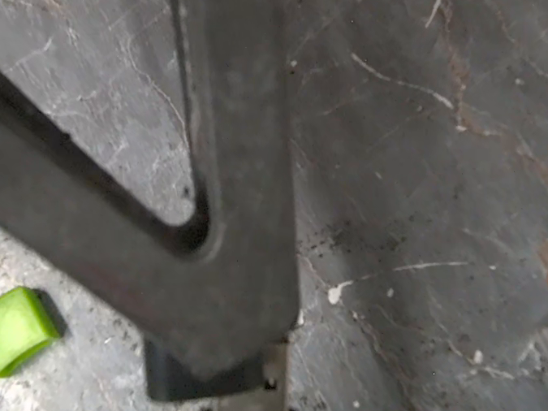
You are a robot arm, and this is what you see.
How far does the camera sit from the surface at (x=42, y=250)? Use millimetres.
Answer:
Depth: 60 millimetres.
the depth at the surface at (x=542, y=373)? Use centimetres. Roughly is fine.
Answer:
About 15 centimetres from the camera.
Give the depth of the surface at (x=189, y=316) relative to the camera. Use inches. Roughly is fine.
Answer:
Its depth is about 3 inches.
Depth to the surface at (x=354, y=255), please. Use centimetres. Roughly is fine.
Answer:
Its depth is about 15 centimetres.
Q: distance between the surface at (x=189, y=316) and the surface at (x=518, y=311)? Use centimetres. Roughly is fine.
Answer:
About 11 centimetres.
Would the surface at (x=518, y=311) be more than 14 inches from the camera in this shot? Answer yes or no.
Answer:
no
